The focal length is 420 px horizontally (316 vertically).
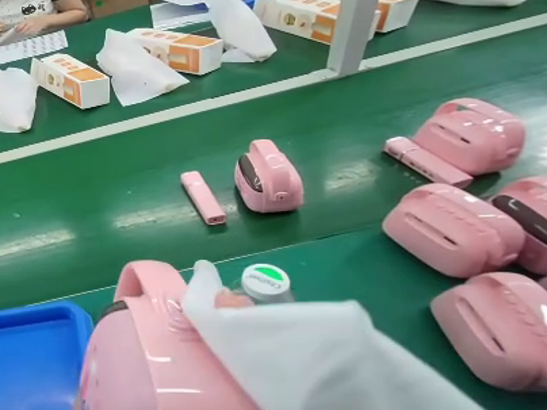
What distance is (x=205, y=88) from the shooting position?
97.3 centimetres

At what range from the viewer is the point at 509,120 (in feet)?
2.413

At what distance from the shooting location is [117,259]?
2.096 feet

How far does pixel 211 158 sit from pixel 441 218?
0.326 meters

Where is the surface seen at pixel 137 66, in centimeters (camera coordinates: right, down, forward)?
(-26.9, -41.6, 93.3)

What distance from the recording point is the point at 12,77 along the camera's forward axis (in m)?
0.860

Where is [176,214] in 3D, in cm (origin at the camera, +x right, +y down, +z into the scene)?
(-13.5, 2.5, 68.6)

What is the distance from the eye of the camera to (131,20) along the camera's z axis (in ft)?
8.892

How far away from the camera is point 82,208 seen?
66.4 centimetres

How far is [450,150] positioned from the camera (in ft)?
2.531

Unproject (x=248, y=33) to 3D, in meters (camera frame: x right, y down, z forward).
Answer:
(-0.033, -0.510, 1.006)

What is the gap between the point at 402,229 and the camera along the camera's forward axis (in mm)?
644

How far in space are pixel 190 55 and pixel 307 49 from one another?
292 mm

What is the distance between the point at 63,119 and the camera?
2.873 ft
